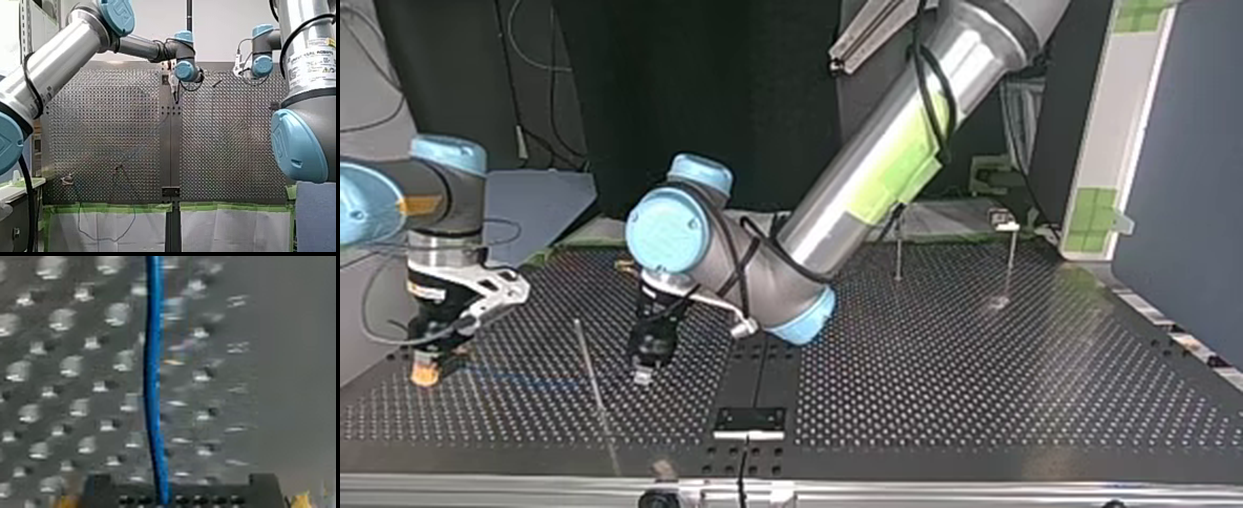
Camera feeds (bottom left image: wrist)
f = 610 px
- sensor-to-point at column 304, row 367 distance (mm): 247
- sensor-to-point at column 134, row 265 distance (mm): 214
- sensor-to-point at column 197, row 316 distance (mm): 228
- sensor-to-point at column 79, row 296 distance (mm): 218
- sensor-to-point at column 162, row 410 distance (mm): 250
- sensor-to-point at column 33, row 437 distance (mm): 250
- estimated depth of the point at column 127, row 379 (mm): 240
